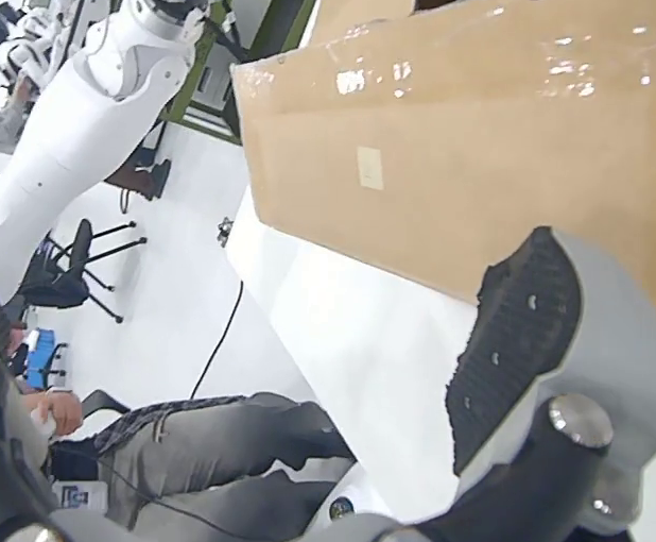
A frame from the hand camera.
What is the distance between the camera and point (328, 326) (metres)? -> Looks like 0.576 m.
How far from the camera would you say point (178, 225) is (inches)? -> 106.1 in.
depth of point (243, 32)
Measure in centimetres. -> The depth is 198.3 cm.
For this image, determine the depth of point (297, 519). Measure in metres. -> The camera is 0.931 m from point (297, 519).
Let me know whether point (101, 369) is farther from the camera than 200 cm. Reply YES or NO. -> YES
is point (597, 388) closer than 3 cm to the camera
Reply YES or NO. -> NO
